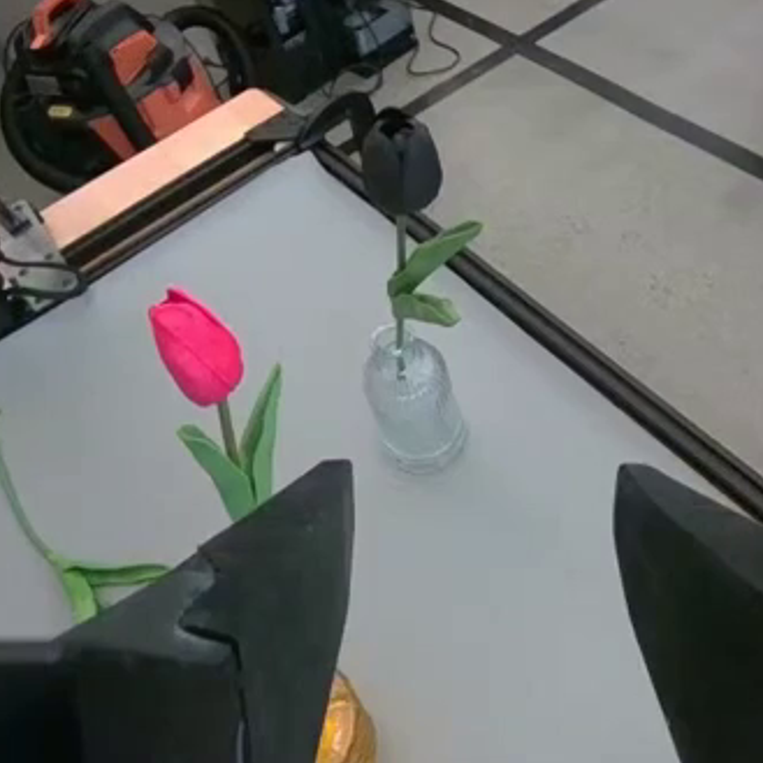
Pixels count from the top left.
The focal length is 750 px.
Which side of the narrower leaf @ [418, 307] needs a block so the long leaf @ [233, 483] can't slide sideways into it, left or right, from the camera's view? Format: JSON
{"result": "left"}
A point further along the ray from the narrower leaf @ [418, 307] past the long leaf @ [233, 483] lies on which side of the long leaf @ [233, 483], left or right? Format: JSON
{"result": "left"}
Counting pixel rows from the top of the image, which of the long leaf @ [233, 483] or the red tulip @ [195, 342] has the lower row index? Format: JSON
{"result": "the red tulip"}
